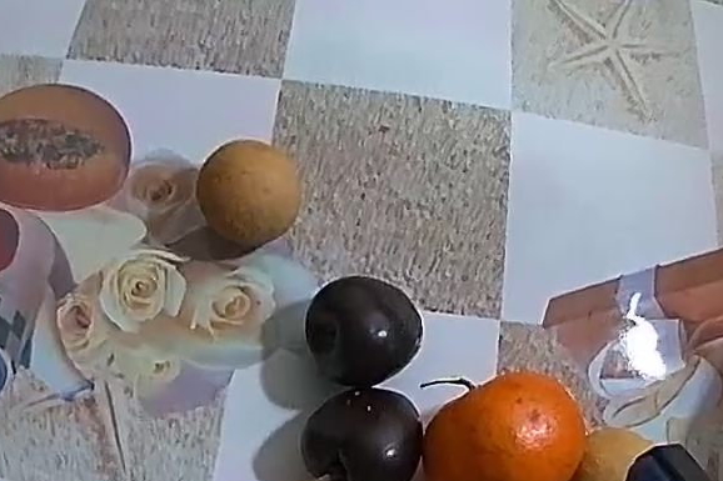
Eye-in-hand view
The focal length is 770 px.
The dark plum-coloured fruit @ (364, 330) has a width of 3 centimetres.
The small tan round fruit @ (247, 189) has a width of 3 centimetres.
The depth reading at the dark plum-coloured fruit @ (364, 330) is 17 centimetres.
